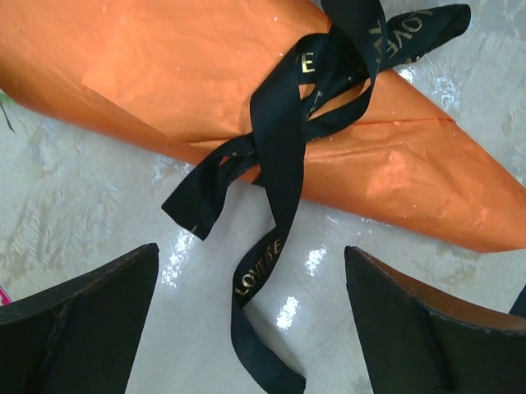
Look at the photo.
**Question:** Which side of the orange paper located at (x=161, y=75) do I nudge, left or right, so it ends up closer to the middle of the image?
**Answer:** left

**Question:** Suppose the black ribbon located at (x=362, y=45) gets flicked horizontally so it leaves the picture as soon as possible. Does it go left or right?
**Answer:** right

